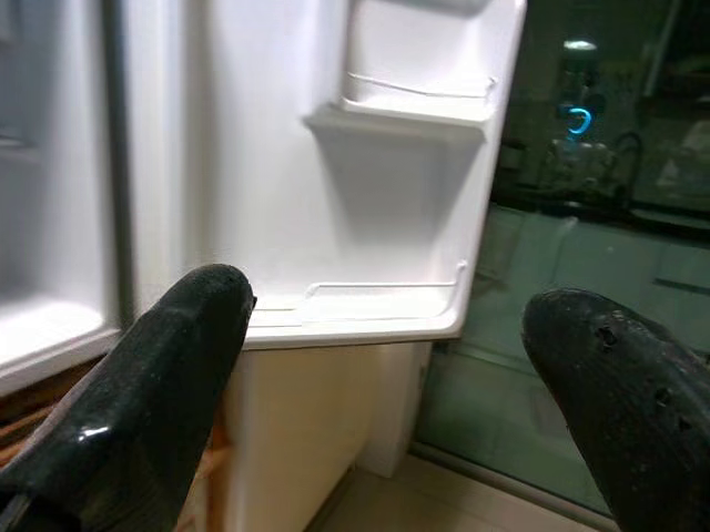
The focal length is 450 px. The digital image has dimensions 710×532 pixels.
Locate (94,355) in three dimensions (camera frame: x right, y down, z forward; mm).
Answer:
(-253, 90, 435)

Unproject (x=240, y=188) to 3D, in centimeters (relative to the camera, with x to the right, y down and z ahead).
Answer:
(-11.0, -7.1, 42.9)

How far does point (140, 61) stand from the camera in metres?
0.371

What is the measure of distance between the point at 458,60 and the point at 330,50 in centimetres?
13.7

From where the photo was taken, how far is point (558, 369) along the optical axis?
88mm

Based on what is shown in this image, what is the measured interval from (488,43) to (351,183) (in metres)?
0.190

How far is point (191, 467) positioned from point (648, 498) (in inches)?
2.76

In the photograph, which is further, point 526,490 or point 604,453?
point 526,490

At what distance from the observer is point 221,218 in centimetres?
43.0

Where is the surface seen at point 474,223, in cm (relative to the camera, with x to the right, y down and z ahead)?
(12.5, -4.1, 46.8)

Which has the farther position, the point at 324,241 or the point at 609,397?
the point at 324,241

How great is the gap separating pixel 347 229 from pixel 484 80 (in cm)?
20.0

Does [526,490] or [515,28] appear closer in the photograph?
[515,28]

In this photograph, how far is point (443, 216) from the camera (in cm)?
48.9

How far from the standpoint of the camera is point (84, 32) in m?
0.392

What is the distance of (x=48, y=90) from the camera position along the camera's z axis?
16.89 inches

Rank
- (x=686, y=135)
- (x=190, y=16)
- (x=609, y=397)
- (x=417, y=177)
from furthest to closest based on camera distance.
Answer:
(x=686, y=135), (x=417, y=177), (x=190, y=16), (x=609, y=397)

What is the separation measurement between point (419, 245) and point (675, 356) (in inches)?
17.11

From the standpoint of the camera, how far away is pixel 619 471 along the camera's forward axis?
72mm

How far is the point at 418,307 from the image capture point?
1.600 feet

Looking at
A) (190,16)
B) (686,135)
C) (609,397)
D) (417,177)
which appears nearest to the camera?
(609,397)

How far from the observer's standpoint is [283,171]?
0.429 m

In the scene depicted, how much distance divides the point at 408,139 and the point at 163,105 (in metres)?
0.230
